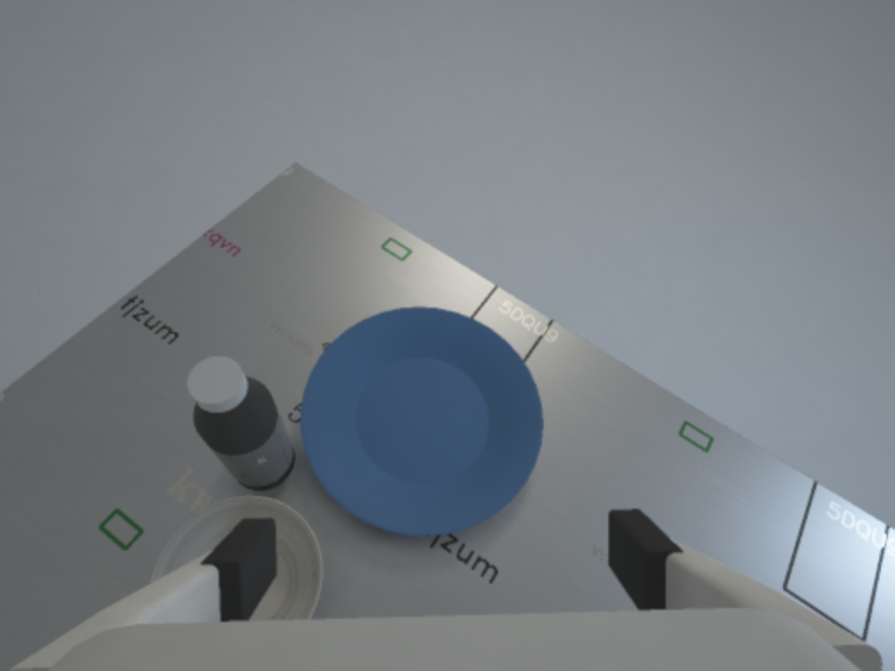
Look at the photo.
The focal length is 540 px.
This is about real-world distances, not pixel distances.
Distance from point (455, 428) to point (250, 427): 7.4 inches
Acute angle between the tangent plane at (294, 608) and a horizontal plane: 53°
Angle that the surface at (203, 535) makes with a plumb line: 32°
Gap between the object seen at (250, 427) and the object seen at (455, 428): 0.4 inches
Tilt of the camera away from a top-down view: 30°
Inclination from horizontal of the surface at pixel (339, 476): 28°
